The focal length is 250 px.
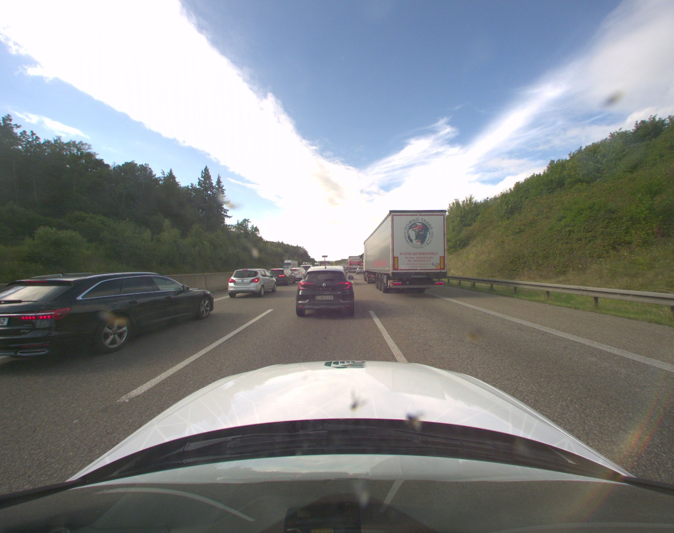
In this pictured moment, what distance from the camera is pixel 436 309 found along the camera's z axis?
8790 mm

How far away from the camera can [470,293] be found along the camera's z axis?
13.3m

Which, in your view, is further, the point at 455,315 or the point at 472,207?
the point at 472,207

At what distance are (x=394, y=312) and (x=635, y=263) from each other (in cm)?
1236

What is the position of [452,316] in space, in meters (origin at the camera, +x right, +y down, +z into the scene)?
(3.25, 1.50, 7.41)

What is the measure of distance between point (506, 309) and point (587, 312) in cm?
217

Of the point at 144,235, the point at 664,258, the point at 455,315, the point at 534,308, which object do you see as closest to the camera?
the point at 455,315

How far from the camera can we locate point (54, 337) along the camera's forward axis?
374cm

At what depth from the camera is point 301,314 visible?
7.55 m

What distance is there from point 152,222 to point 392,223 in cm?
7963

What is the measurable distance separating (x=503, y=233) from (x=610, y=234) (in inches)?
556

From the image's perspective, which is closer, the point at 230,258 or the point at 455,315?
the point at 455,315

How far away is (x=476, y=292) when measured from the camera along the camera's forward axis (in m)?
13.7

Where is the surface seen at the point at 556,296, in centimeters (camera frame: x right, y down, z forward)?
(1061, 153, 1247)

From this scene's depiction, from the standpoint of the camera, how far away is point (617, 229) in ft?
44.1

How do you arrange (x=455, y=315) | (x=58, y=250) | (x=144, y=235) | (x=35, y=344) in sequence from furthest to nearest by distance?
1. (x=144, y=235)
2. (x=58, y=250)
3. (x=455, y=315)
4. (x=35, y=344)

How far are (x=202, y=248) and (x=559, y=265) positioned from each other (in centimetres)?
6634

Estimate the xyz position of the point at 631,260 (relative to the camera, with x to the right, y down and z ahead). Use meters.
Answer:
(13.50, -0.22, 11.74)

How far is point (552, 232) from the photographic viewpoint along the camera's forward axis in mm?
17295

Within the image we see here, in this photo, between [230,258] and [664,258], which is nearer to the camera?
[664,258]

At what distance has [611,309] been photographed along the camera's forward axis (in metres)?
8.44

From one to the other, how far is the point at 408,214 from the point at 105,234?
1698 inches

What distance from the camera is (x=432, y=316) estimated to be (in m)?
7.48
